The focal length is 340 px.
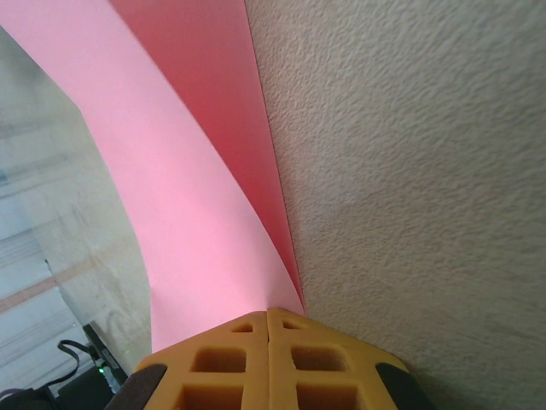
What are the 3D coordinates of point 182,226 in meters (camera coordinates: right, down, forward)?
(-0.028, 0.008, 0.106)

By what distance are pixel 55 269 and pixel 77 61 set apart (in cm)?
58.1

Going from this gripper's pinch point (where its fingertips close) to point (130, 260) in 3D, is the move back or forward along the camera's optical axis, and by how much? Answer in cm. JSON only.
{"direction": "forward", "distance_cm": 8.1}

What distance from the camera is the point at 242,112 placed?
0.064 metres

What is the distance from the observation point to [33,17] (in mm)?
122

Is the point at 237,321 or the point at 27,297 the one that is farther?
the point at 27,297

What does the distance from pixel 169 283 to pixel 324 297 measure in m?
0.089

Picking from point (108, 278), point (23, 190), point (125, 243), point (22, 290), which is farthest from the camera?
point (22, 290)

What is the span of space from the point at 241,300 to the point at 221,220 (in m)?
0.027

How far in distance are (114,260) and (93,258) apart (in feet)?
0.217

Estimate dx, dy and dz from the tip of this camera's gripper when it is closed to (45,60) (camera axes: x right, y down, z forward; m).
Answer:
(-0.090, -0.091, 0.039)

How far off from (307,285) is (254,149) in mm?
32

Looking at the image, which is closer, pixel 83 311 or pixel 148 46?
pixel 148 46

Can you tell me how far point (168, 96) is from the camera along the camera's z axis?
7.9cm

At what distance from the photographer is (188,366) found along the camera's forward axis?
0.063m

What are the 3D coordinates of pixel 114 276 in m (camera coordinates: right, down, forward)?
(-0.104, 0.049, 0.222)

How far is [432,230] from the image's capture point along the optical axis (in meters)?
0.047

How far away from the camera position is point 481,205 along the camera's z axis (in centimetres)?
4.1

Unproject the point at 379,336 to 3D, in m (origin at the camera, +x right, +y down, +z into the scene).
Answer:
(0.021, 0.026, 0.064)

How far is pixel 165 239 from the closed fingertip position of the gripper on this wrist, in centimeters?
5.3

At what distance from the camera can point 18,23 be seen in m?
0.136

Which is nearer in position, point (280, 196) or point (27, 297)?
point (280, 196)

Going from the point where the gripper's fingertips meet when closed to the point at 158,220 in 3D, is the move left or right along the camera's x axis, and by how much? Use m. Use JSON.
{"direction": "left", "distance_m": 0.041}

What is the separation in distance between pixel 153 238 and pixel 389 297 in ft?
0.324

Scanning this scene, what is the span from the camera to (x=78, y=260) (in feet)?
1.046

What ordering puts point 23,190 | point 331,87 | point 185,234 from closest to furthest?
point 331,87 → point 185,234 → point 23,190

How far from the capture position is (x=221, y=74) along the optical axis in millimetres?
64
